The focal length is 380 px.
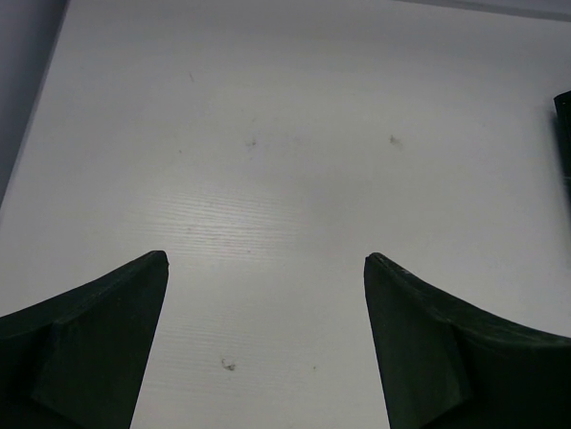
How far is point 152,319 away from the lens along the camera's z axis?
13.1 centimetres

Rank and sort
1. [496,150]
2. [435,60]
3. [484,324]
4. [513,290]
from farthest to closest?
[435,60]
[496,150]
[513,290]
[484,324]

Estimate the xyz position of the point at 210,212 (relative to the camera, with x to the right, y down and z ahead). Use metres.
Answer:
(-0.092, -0.002, 0.456)

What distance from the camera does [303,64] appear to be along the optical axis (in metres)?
0.541

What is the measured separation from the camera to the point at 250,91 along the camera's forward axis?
1.698 feet

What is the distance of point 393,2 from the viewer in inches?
23.50

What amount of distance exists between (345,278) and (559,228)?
0.985ft

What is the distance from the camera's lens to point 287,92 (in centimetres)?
52.3

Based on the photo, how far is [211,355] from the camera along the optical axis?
40.6 centimetres

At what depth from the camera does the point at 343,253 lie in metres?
0.457

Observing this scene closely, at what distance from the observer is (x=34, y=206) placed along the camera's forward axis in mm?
438

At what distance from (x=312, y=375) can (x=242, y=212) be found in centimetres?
20.4

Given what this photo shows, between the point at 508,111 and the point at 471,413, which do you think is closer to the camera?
the point at 471,413

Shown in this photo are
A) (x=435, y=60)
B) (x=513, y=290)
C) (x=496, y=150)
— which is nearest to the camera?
(x=513, y=290)

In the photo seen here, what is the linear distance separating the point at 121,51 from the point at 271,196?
0.990 feet

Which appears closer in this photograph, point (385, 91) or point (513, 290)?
point (513, 290)

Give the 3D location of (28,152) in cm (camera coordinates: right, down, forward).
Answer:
(-32.4, -7.9, 46.0)

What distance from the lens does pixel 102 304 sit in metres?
0.095

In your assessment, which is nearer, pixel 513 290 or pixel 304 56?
pixel 513 290

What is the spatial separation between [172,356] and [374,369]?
8.77 inches

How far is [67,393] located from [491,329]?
3.55 inches

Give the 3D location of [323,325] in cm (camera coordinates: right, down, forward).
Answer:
(4.3, 12.7, 42.7)

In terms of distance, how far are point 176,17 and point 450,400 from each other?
607mm
